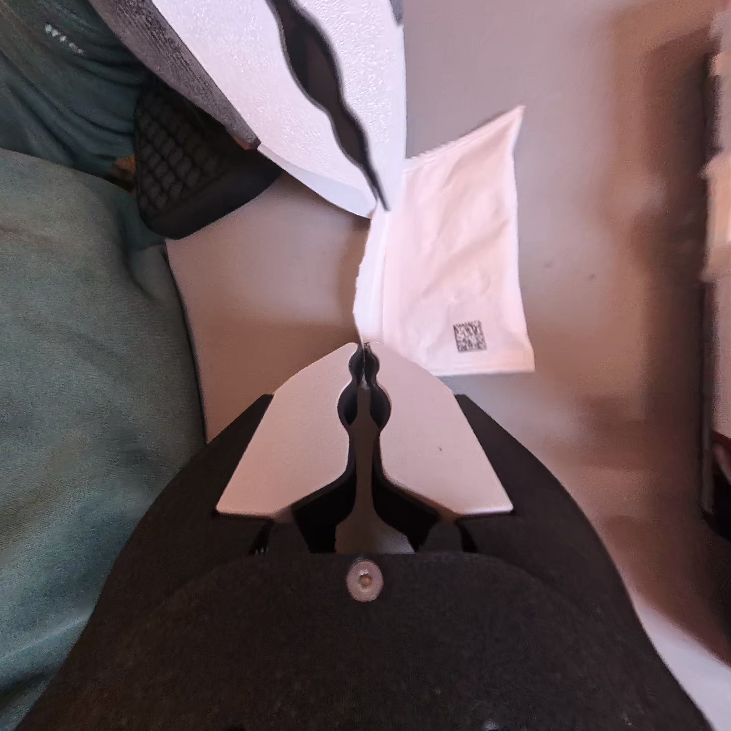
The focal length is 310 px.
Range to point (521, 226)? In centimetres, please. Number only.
11.5
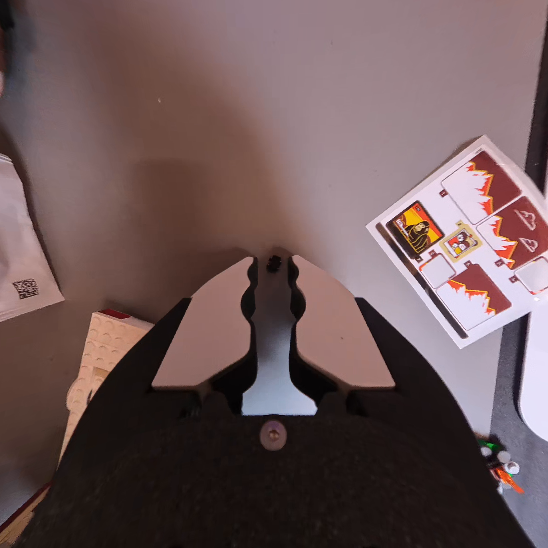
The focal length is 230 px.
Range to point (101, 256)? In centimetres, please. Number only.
15.7
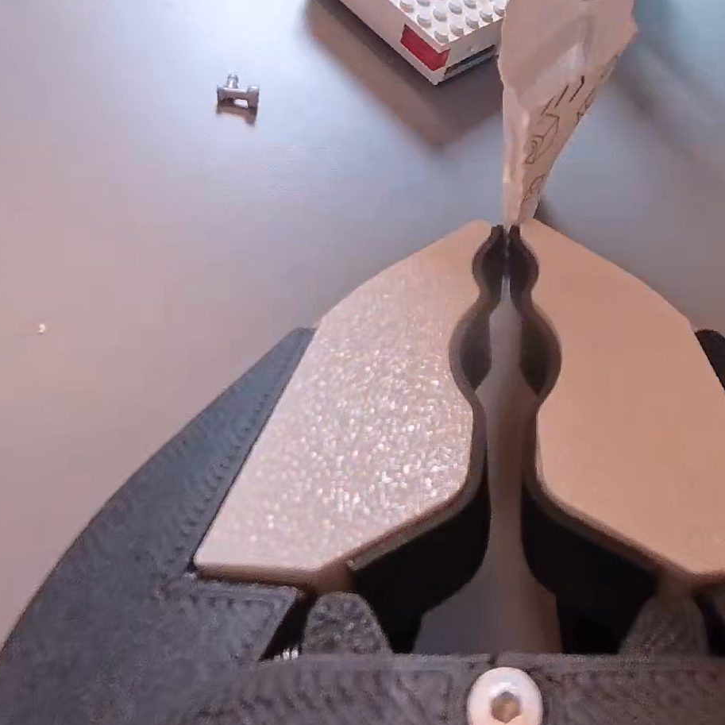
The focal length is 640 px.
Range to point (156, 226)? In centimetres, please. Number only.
17.9
